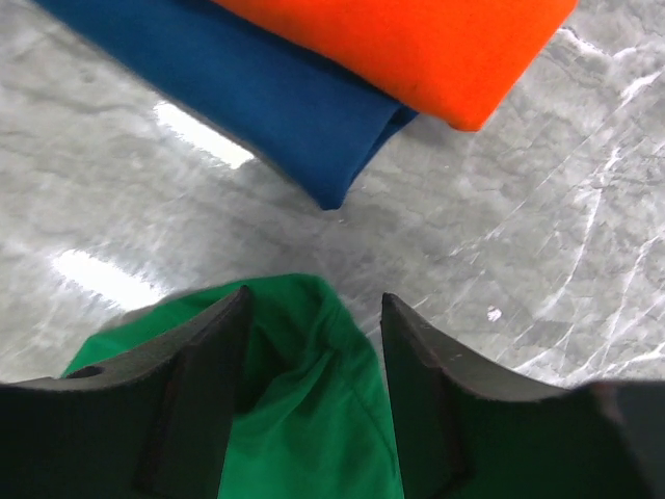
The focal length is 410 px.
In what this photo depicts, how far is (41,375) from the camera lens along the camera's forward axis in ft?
0.501

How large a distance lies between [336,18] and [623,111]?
0.152m

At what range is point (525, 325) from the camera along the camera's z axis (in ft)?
0.613

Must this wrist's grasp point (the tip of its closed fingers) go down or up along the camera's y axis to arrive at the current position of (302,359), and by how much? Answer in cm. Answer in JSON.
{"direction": "down", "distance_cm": 2.1}

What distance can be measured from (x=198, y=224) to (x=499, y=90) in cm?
11.3

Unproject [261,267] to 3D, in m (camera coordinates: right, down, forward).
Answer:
(-0.028, 0.006, 0.161)

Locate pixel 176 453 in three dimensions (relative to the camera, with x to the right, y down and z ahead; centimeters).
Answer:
(-3.2, 4.1, 8.2)

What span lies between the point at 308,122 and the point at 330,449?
0.112 meters

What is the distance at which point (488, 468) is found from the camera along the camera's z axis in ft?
0.186

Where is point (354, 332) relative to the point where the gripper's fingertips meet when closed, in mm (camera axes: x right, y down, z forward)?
(15, 13, 4)

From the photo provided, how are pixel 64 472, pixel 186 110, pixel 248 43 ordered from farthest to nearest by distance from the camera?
1. pixel 186 110
2. pixel 248 43
3. pixel 64 472

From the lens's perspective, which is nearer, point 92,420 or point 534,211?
point 92,420

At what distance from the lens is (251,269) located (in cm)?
16.1

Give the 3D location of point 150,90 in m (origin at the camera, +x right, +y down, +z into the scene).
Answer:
(-0.065, -0.058, 0.145)

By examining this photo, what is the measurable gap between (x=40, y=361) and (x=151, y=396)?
0.373 ft

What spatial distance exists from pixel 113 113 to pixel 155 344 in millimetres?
94

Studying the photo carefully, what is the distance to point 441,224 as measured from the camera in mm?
172

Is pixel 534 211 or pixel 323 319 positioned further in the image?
pixel 534 211

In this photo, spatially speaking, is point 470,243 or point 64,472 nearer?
point 64,472

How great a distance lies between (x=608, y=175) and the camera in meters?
0.183

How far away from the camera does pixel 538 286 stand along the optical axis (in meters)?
0.185

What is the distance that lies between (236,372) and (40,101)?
4.54 inches

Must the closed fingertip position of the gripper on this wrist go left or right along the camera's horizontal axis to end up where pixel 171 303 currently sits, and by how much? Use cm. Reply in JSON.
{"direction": "left", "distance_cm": 5.4}

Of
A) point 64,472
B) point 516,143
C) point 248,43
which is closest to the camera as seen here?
point 64,472

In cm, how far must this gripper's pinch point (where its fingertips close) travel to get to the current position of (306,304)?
0.6

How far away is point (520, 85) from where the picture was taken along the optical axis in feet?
0.555

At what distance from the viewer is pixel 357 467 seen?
0.147 m
